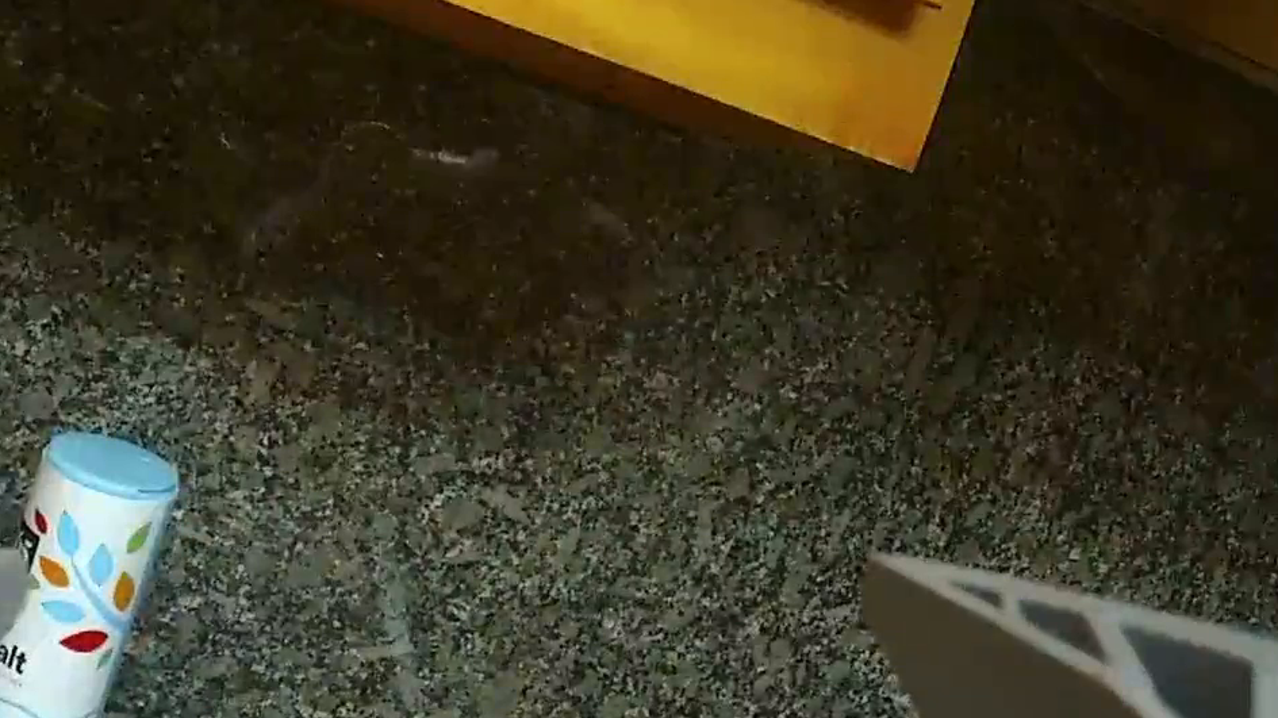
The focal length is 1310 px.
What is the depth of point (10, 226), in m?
0.721
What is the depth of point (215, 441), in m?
0.752
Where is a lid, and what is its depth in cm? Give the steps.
Pixel: (108, 467)
Edges: (49, 443), (175, 490)
Apparent span = sqrt((175 - 49)^2 + (490 - 443)^2) = 134 px
Actual span ≈ 6.5 cm
Depth = focal length * actual span / apparent span = 1310 * 6.5 / 134 = 63.5 cm
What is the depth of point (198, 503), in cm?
75.5
